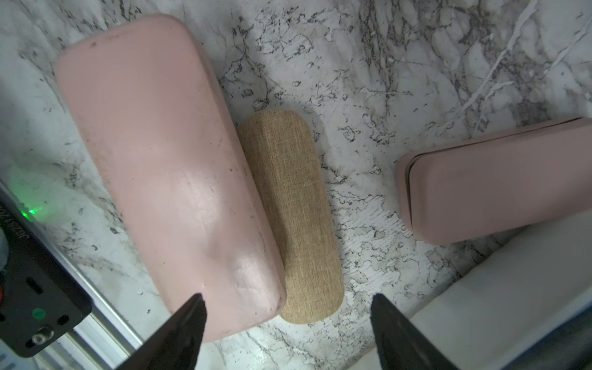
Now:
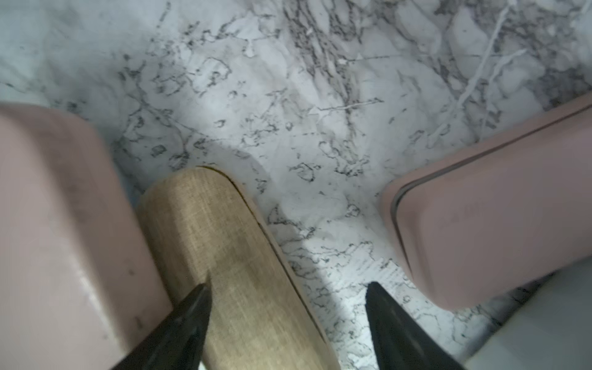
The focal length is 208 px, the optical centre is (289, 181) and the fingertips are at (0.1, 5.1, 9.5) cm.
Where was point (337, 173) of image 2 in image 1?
[371, 139]
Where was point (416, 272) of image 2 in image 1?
[415, 214]
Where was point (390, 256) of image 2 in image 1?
[395, 209]
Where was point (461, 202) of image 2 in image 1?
[457, 168]
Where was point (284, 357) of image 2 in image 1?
[320, 250]
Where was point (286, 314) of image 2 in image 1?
[328, 224]
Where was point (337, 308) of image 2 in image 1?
[349, 242]
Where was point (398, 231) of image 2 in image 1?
[408, 185]
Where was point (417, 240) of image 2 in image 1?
[422, 190]
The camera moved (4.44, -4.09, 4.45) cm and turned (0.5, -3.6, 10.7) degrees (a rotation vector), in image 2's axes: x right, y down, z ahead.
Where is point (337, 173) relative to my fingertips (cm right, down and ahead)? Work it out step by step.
Same point in image 1: (371, 139)
Lens distortion: small
With the camera's turn undone = (371, 139) rotated by (-0.5, 3.6, -10.7) degrees = (377, 124)
Disparity in y = 124 − 173 = -49 px
Pixels from centre = 124 − 181 = -57 px
Depth = (focal length × move down − pixels from centre × move ahead) / disparity = (208 × (-4.09) − (-57) × 4.45) / (-49) = (-850.72 − (-253.65)) / (-49) = -597.07 / (-49) = 12.2 cm
Right of the camera = (x − centre x) × depth / focal length = (337 − 289) × 12.2 / 208 = 2.8 cm
Down from the camera = (y − centre y) × depth / focal length = (173 − 181) × 12.2 / 208 = -0.5 cm
Offset = (right, down, depth) − fingertips = (2.8, -0.5, 12.2) − (0.1, 5.1, 9.5) = (2.7, -5.6, 2.7) cm
Between the fingers? no
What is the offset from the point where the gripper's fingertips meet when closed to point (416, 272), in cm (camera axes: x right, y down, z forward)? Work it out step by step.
Same point in image 1: (415, 214)
Lens distortion: small
With the camera's turn undone = (415, 214) rotated by (-0.5, 3.6, -10.7) degrees = (438, 191)
Disparity in y = 191 − 272 = -81 px
Pixels from centre = 191 − 181 = 10 px
Depth = (focal length × move down − pixels from centre × move ahead) / disparity = (208 × (-4.09) − 10 × 4.45) / (-81) = (-850.72 − 44.5) / (-81) = -895.22 / (-81) = 11.1 cm
Right of the camera ≈ 6.8 cm
Down from the camera ≈ 4.6 cm
Offset = (right, down, depth) − fingertips = (6.8, 4.6, 11.1) − (0.1, 5.1, 9.5) = (6.7, -0.5, 1.6) cm
Between the fingers? no
